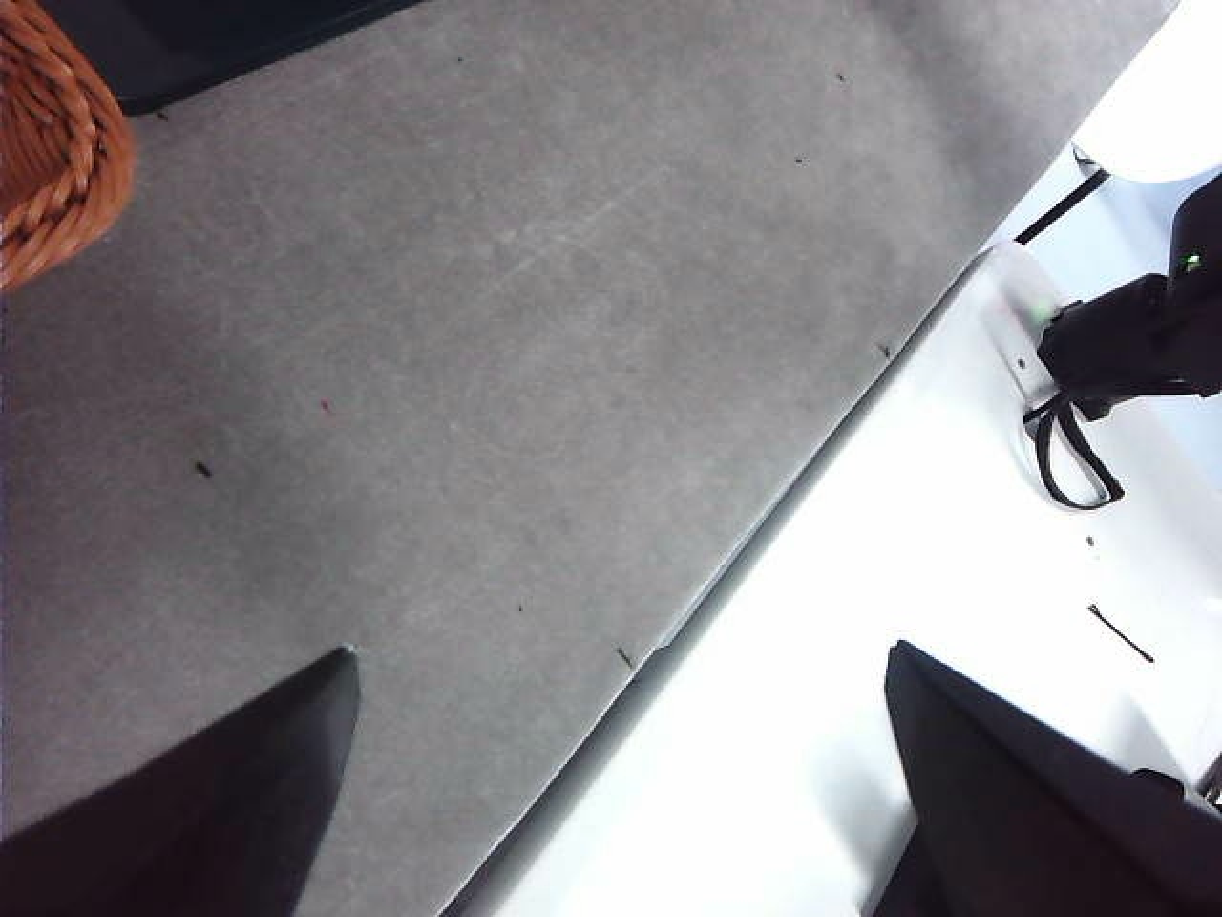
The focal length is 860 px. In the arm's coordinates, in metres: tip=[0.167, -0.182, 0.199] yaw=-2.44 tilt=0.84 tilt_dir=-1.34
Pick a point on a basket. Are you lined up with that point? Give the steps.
Basket: pixel (48, 144)
Spot straight below the gripper: (376, 741)
Offset right in the image ≈ -0.110 m
Offset up in the image ≈ 0.138 m
Image right, in the arm's axes = (cos(yaw), sin(yaw)) = (cos(-2.44), sin(-2.44)) = (-0.764, -0.645)
Image up, in the arm's axes = (-sin(yaw), cos(yaw)) = (0.645, -0.764)
Move = offset right × image right + offset up × image up = -0.110 × (-0.764, -0.645) + 0.138 × (0.645, -0.764) = (0.173, -0.034) m
New position = tip + move = (0.167, -0.182) + (0.173, -0.034) = (0.340, -0.216) m
Length of the move = √(0.173² + (-0.034)²) = 0.176 m
Lined up (within 0.02 m)? 0.176 ≥ 0.02, so no
